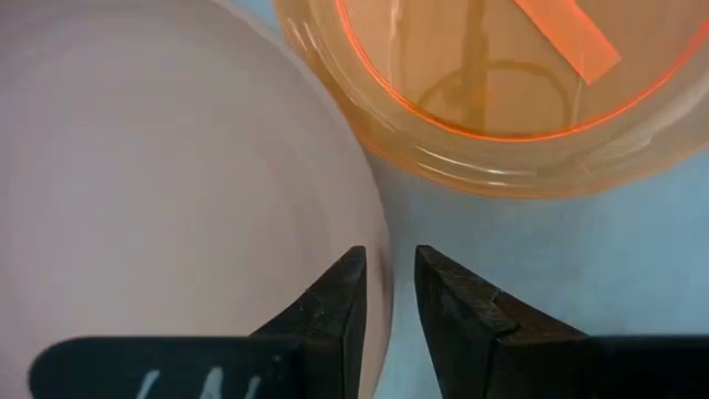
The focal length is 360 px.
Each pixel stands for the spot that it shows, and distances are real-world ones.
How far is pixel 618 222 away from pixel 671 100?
0.042 metres

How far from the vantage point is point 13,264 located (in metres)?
0.154

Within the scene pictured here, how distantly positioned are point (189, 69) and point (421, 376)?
0.490 ft

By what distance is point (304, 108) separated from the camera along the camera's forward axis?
130 millimetres

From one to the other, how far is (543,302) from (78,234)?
0.189 meters

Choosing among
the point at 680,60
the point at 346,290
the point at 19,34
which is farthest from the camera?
the point at 19,34

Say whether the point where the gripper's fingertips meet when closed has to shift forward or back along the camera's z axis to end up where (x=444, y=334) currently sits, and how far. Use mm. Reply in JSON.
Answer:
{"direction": "back", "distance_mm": 33}

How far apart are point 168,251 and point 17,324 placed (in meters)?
0.080

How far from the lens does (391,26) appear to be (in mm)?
120

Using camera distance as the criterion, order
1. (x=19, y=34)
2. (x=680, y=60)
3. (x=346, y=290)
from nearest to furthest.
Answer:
(x=346, y=290)
(x=680, y=60)
(x=19, y=34)

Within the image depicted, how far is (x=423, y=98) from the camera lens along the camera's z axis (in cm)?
12.1

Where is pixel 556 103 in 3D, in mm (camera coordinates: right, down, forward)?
(65, -32, 116)

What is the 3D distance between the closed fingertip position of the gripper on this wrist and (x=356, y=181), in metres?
0.037

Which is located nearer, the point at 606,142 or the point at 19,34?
the point at 606,142

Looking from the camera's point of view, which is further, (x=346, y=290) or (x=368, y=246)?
(x=368, y=246)

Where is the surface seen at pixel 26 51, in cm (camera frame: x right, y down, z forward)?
(-13.1, -6.0, 14.1)

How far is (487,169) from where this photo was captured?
0.118 meters

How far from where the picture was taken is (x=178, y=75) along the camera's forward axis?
0.136 meters

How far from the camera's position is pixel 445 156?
4.74 inches

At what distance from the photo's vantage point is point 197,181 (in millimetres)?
142

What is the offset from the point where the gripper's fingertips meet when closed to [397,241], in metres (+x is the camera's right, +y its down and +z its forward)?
(0.005, -0.005, 0.026)

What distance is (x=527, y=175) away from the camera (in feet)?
0.381

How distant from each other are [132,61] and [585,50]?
16.2 centimetres

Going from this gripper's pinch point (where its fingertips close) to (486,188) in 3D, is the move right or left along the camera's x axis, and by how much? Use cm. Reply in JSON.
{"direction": "right", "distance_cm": 3.4}

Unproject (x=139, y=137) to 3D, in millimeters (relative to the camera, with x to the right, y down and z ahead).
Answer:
(-87, -26, 142)

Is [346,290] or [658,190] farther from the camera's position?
[658,190]

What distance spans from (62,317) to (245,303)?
8.4 cm
